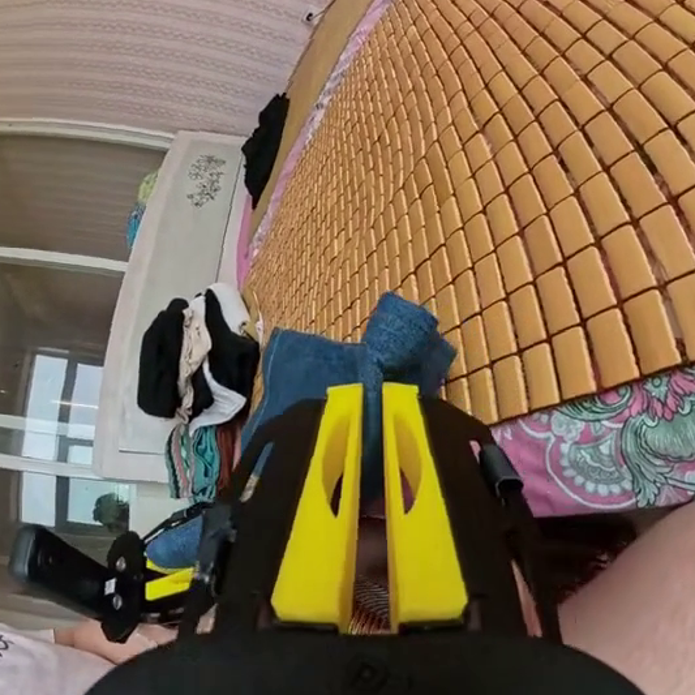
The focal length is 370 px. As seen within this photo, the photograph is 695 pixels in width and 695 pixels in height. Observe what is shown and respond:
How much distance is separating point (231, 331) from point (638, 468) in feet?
3.28

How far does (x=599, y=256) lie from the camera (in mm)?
191

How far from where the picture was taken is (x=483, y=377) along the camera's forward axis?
265 mm

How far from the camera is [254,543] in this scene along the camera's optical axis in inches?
2.59

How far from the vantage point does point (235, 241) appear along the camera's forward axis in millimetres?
1856

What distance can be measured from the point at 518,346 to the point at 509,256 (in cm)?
7.1

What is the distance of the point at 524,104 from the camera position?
256mm

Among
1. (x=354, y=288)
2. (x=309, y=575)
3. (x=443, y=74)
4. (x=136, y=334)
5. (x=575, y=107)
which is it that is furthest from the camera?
(x=136, y=334)

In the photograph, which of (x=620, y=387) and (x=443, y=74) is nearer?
(x=620, y=387)

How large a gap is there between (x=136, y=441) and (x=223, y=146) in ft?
5.79

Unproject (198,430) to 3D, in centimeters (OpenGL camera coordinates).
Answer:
(-46.3, -24.9, -106.7)

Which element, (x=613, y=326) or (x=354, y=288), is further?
(x=354, y=288)

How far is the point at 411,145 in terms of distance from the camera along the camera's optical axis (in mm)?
438

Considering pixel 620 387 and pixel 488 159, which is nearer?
pixel 620 387

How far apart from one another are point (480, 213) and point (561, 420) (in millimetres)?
188

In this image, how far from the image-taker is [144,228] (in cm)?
171.3

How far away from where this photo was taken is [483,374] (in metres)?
0.27

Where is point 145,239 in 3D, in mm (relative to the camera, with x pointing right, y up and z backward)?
(-1031, 567, -1696)

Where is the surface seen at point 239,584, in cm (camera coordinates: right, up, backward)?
(-2.1, -4.4, -5.8)

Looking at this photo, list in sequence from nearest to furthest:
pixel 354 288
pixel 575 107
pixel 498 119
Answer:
pixel 575 107 → pixel 498 119 → pixel 354 288

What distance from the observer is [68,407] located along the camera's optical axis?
142.6 cm

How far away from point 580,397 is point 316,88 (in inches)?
51.51
